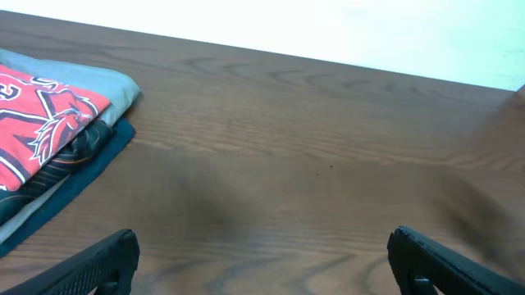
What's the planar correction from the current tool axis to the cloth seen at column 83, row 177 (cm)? The sideways and vertical offset from the gripper's axis to the cloth seen at column 83, row 177 is 25.1 centimeters left and 12.5 centimeters down.
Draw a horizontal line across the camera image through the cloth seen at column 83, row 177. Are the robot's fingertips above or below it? The robot's fingertips appear below the cloth seen at column 83, row 177 in the camera image.
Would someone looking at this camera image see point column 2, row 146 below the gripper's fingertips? No.
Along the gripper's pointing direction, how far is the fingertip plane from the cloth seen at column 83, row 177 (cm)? About 23.9 centimeters along the axis.
